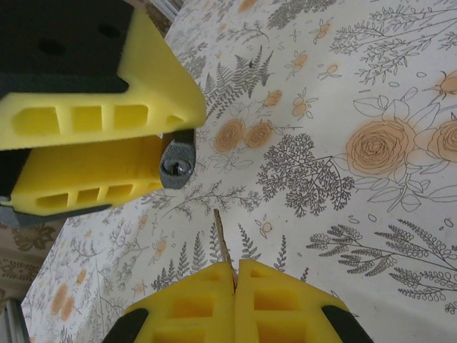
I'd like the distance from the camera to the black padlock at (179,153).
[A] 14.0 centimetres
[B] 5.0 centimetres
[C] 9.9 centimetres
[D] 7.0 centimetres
[C]
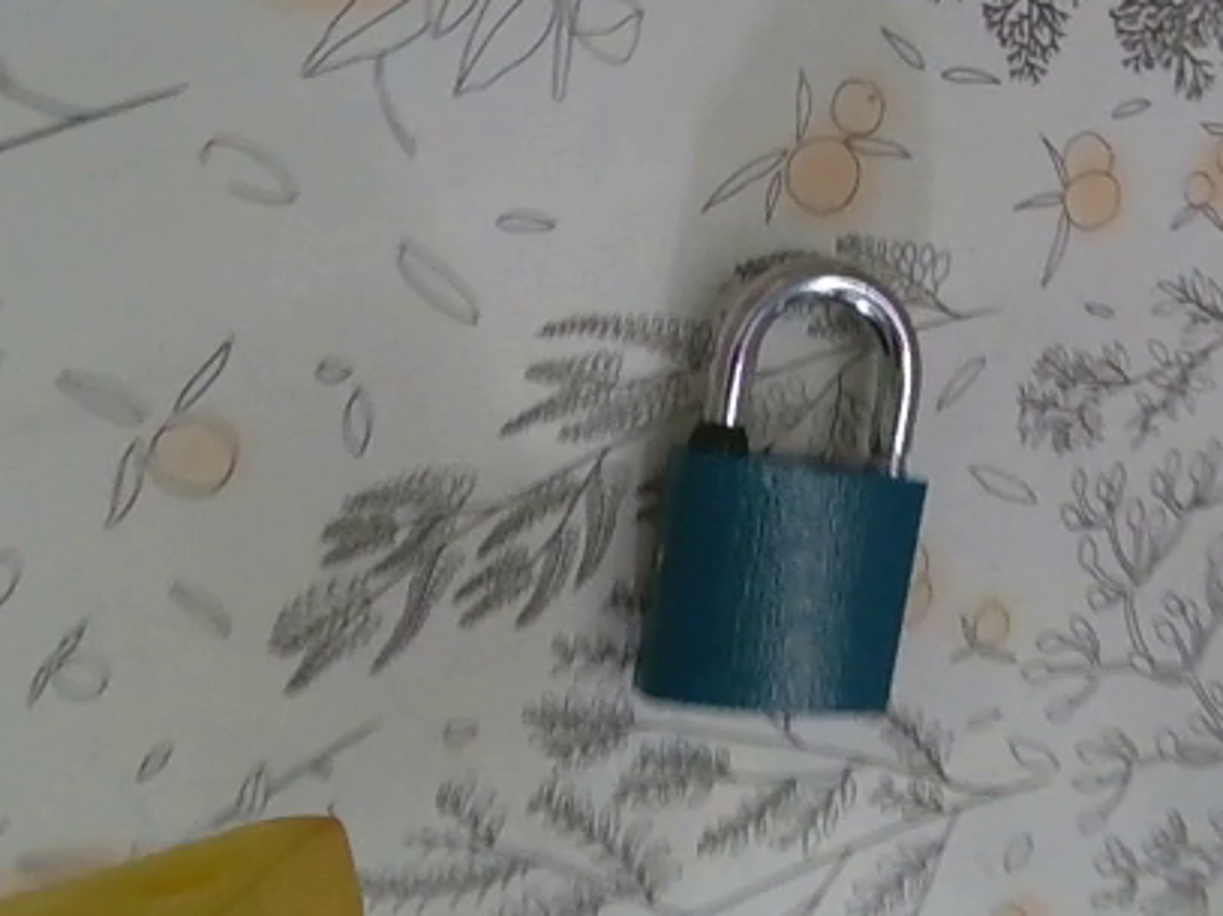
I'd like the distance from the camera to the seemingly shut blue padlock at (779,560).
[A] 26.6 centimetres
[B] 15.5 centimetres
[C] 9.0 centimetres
[B]
